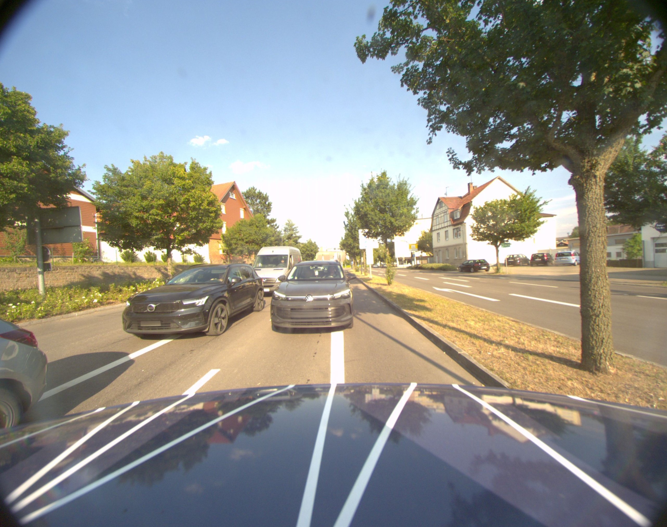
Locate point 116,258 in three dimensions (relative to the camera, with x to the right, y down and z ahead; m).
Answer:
(-20.30, -0.48, 22.27)

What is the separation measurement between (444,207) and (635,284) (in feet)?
93.6

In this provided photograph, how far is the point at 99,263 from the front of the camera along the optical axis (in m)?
20.7

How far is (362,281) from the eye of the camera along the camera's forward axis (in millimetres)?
19118

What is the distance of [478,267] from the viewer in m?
25.1

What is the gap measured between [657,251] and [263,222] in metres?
37.7

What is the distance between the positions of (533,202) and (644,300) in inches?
552

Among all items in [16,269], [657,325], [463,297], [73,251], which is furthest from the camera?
[73,251]

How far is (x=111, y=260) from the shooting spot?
2185cm

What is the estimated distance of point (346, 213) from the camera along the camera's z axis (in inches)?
967

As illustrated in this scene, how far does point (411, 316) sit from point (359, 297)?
498cm

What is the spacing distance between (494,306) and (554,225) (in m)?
84.2

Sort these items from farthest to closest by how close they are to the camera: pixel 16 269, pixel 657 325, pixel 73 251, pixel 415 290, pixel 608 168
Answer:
pixel 73 251 → pixel 16 269 → pixel 415 290 → pixel 657 325 → pixel 608 168

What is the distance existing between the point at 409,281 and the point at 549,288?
8398 millimetres

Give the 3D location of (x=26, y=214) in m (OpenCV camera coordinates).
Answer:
(-10.56, -1.70, 8.20)

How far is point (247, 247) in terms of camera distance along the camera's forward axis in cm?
2415

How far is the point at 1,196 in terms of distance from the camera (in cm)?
795

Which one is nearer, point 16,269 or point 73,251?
point 16,269

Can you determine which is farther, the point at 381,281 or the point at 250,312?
the point at 381,281

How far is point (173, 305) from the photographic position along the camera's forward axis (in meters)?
4.53

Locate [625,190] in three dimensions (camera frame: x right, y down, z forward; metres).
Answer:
(14.31, -3.57, 11.52)

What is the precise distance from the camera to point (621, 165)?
7.48 ft

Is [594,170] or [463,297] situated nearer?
[594,170]
